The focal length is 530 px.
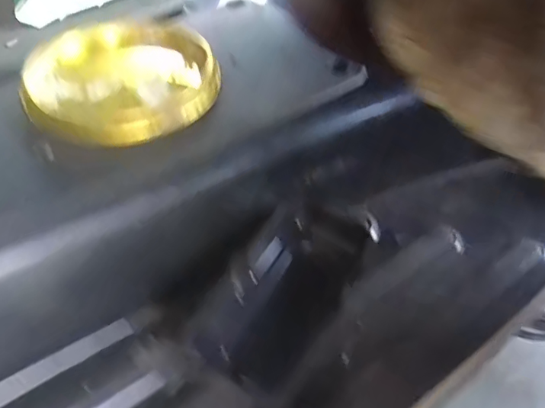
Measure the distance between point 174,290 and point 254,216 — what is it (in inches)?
2.12

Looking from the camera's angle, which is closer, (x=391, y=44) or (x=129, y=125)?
(x=391, y=44)

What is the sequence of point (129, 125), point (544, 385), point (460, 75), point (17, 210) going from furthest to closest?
point (544, 385) > point (129, 125) > point (17, 210) > point (460, 75)

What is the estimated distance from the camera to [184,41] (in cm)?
31.6

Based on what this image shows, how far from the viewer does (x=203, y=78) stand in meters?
0.29

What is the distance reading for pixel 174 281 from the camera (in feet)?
0.86

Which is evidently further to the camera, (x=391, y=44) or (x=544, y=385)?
(x=544, y=385)

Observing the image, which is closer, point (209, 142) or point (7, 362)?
point (7, 362)

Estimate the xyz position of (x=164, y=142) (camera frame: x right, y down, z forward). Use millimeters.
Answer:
(-53, -30, 262)

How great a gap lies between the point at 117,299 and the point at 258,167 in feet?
0.31

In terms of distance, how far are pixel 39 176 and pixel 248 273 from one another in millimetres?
108

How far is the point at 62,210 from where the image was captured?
0.24 m

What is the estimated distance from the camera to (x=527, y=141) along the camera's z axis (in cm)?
12.0

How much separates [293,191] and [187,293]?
75 mm

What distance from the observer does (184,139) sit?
267mm

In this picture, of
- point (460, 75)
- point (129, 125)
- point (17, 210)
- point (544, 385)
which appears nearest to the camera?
point (460, 75)

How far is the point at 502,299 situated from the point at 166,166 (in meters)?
0.19

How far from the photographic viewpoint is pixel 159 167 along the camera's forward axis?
26.0 centimetres

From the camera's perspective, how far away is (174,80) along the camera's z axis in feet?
0.96

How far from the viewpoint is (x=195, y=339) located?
9.88 inches

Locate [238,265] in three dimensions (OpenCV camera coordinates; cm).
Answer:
(-1.7, 3.1, 27.0)

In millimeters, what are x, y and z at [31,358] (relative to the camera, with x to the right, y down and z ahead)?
(-108, 69, 243)

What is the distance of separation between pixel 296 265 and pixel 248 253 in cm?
2.6
